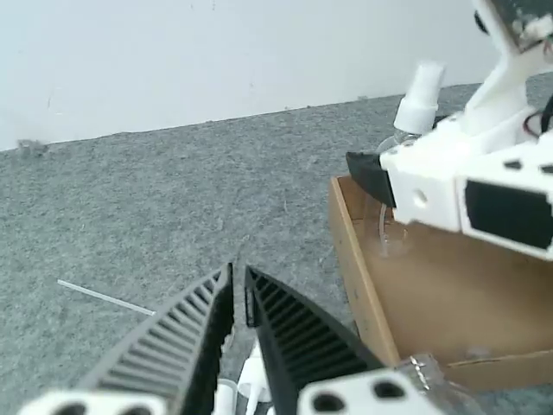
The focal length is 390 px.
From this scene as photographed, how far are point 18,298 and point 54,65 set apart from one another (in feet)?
0.788

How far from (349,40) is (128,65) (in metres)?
0.238

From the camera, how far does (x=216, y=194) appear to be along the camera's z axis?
0.379 metres

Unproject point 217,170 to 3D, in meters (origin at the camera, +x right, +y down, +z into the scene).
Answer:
(-0.061, -0.042, 0.402)

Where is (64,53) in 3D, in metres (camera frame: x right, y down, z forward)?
(-0.214, -0.160, 0.396)

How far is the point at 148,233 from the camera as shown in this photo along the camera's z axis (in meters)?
0.351

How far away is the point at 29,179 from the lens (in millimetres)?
413

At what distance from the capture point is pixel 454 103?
0.452 meters

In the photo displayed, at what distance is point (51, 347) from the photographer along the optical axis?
0.279 metres

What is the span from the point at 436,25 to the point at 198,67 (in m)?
0.262

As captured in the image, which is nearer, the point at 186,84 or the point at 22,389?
the point at 22,389

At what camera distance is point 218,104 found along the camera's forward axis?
461 millimetres

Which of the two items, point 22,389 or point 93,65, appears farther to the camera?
point 93,65

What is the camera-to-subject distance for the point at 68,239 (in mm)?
351

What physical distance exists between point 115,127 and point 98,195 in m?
0.115

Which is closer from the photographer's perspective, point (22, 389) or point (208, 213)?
point (22, 389)

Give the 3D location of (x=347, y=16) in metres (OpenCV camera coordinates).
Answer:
(0.074, -0.201, 0.406)

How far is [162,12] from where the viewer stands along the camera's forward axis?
380 mm

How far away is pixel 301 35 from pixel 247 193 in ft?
0.592

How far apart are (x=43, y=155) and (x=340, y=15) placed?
356 mm

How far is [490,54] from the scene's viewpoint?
0.457 metres
